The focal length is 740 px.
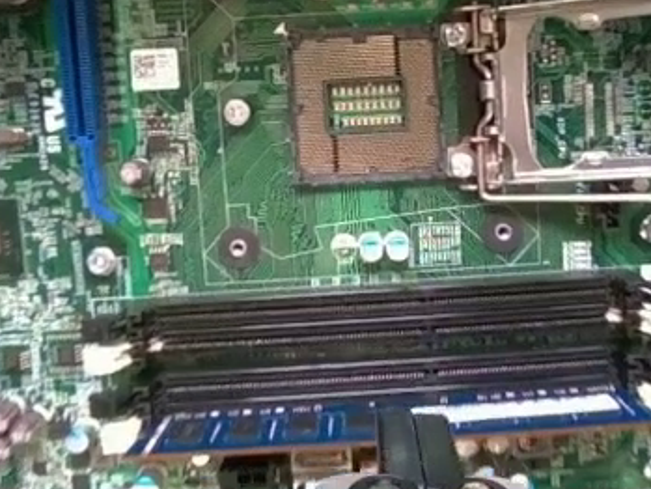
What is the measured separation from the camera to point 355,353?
0.682 ft

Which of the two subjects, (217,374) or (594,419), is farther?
(217,374)

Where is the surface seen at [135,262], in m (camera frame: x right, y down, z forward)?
(-0.053, 0.005, 0.211)

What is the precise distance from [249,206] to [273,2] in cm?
5.6

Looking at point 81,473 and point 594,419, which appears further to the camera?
point 81,473

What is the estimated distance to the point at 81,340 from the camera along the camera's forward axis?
0.705ft

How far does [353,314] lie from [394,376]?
0.068 ft

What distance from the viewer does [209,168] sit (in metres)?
0.207

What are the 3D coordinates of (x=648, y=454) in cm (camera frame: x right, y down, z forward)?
(9.5, 6.2, 21.5)

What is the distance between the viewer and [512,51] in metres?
0.193

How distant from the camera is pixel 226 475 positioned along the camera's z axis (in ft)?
0.682

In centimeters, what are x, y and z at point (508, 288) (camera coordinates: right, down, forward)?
(5.1, 1.2, 20.4)

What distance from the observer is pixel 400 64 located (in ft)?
0.656

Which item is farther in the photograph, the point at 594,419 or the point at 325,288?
the point at 325,288

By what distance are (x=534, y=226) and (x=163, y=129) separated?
0.107 m

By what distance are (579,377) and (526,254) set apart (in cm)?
3.8

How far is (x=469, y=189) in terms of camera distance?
8.07 inches

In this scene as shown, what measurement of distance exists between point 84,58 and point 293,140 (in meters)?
0.059

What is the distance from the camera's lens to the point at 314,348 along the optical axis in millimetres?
208

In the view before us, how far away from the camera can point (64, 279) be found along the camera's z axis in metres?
0.213

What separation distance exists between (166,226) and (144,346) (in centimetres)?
3.3
